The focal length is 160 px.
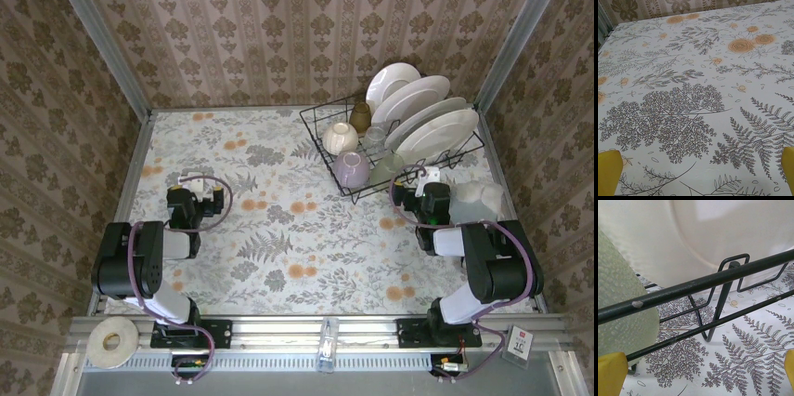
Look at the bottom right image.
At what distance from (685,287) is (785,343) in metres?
0.147

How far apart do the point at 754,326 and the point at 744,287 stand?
56 millimetres

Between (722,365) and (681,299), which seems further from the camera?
(681,299)

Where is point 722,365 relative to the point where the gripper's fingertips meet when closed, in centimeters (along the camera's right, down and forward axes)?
(1.9, 3.0, 5.9)

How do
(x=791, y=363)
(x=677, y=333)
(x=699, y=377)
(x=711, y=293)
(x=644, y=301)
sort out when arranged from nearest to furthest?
1. (x=644, y=301)
2. (x=791, y=363)
3. (x=699, y=377)
4. (x=677, y=333)
5. (x=711, y=293)

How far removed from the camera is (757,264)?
0.233 ft

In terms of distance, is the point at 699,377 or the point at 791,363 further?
the point at 699,377

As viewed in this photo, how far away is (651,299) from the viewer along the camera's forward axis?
6.4cm

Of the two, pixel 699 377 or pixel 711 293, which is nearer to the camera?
pixel 699 377

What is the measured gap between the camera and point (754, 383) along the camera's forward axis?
5.53 inches

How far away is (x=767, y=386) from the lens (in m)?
0.138

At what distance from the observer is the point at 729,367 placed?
5.93 inches

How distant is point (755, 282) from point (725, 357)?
0.110 metres

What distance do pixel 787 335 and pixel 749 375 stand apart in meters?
0.063

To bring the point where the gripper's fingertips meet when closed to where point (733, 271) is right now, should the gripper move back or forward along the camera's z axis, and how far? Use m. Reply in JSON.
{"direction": "back", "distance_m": 0.024}

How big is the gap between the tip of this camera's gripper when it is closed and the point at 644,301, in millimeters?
52

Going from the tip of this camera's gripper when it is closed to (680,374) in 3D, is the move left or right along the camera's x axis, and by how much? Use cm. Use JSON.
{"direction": "left", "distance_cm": 2.1}

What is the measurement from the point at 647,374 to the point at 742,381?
8.9cm

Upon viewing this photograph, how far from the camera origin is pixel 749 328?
0.576ft

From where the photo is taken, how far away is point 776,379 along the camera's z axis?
141 millimetres

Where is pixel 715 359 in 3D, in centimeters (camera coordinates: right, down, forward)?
(1.9, 6.1, 15.6)

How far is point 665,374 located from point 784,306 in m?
0.157

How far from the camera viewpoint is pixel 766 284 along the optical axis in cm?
21.5

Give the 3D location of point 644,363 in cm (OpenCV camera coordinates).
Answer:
(-5.0, 6.4, 15.8)

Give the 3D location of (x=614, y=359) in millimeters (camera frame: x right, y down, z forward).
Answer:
(-42, 32, 85)

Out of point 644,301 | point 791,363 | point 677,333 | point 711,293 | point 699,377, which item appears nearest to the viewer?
point 644,301

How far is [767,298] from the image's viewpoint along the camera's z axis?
20.0 cm
